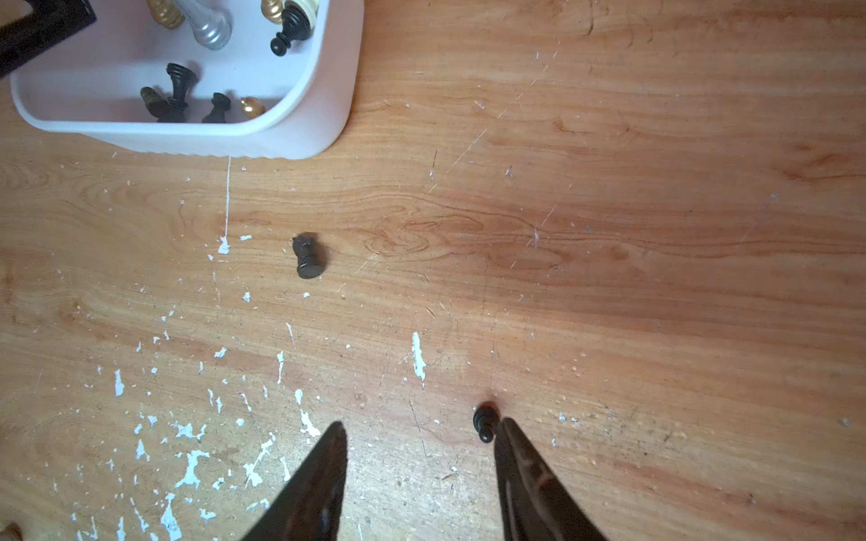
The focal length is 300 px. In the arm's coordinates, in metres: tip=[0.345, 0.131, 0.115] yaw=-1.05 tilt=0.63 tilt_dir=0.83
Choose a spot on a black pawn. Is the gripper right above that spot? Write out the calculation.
Black pawn: at (485, 422)
Where the gripper would land: (460, 372)
Offset right in the image ≈ 0.016 m
Offset up in the image ≈ -0.025 m
Image right, in the arm's axes = (cos(yaw), sin(yaw)) = (cos(-1.05), sin(-1.05)) = (0.498, -0.867)
Image up, in the arm's axes = (-sin(yaw), cos(yaw)) = (0.867, 0.498)
Move = offset right * image right + offset up * image up = 0.016 * (0.498, -0.867) + (-0.025) * (0.867, 0.498) = (-0.014, -0.026) m
Goal = tip + move = (0.345, 0.131) + (-0.014, -0.026) = (0.331, 0.105) m
Length of the move = sqrt((-0.014)^2 + (-0.026)^2) = 0.030 m
Lined up (within 0.02 m)? 0.030 >= 0.02, so no
